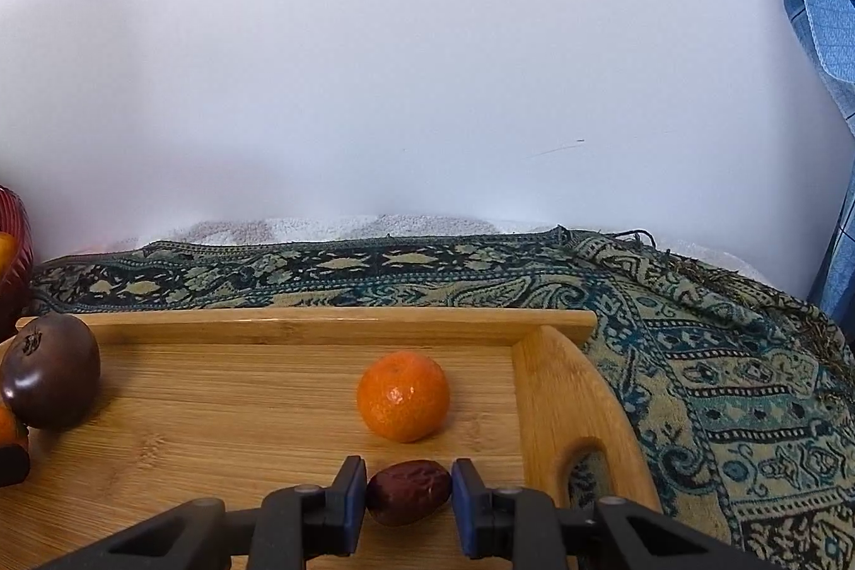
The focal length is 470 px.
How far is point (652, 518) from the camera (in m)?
0.078
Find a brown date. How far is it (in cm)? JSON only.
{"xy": [409, 491], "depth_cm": 13.8}
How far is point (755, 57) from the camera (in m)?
0.267
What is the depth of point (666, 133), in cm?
33.9
